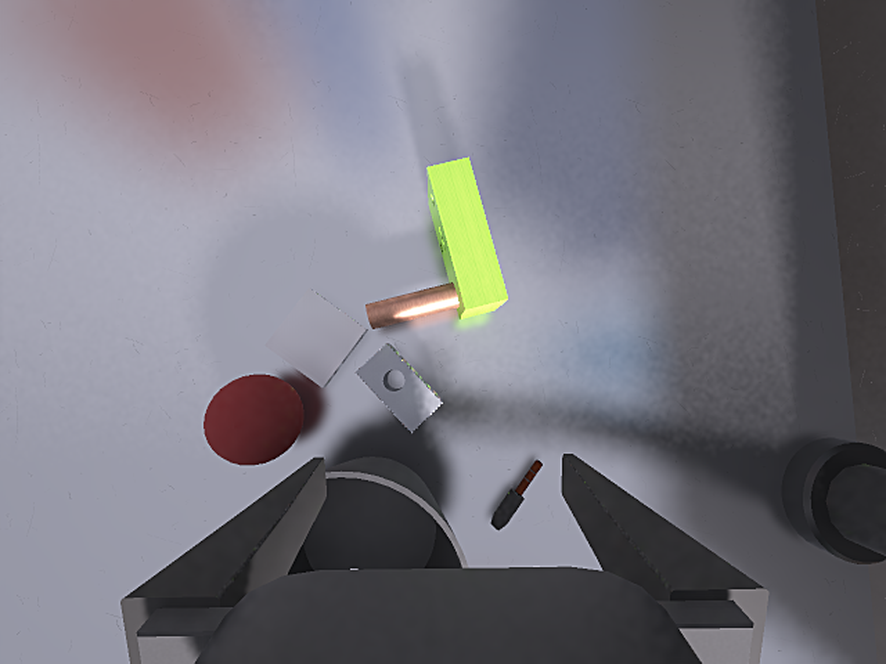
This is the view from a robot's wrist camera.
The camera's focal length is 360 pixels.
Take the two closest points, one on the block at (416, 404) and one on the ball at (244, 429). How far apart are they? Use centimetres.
4
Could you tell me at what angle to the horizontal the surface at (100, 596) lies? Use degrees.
0
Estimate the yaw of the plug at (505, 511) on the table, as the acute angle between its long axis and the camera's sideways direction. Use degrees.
53
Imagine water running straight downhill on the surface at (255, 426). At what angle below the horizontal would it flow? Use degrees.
25
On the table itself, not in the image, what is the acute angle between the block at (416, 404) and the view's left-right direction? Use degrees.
47
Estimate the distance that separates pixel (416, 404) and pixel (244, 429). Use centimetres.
11
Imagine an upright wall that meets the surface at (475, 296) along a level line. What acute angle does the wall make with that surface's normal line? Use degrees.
0
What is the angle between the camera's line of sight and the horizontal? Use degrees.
85
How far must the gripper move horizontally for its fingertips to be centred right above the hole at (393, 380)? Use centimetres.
4
